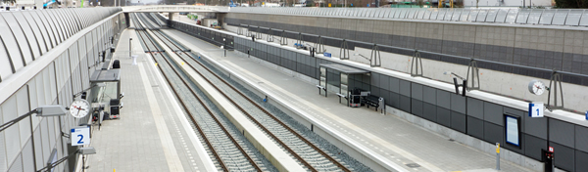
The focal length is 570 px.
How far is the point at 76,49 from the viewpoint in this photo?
1948 cm

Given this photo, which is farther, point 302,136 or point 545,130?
point 302,136

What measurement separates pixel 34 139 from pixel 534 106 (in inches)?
514

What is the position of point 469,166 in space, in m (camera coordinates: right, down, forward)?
(5.45, 2.51, 17.65)

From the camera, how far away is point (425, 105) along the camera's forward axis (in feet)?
75.6

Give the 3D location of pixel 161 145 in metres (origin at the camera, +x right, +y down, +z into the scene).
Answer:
(-4.90, 2.19, 21.08)

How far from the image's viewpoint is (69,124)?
15.6 metres

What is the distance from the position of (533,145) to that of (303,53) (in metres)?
23.5

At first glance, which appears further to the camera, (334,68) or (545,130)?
(334,68)

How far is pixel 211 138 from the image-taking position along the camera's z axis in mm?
23820

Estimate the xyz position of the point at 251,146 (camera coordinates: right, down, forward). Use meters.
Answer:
(-1.69, 2.39, 22.64)

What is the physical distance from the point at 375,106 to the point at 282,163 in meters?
9.23

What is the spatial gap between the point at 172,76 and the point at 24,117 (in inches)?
1397

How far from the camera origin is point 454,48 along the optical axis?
31753mm

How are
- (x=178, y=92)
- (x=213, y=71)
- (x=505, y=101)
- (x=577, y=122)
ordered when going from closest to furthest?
1. (x=577, y=122)
2. (x=505, y=101)
3. (x=178, y=92)
4. (x=213, y=71)

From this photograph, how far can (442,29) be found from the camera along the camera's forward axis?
1293 inches

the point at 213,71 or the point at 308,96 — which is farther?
the point at 213,71

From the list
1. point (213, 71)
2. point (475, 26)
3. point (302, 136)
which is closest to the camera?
point (302, 136)

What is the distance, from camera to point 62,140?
45.7ft

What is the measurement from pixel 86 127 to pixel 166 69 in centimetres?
3500

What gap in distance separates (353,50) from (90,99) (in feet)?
62.4

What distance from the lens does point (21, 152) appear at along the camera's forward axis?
8.95 m

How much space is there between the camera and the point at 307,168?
1858cm
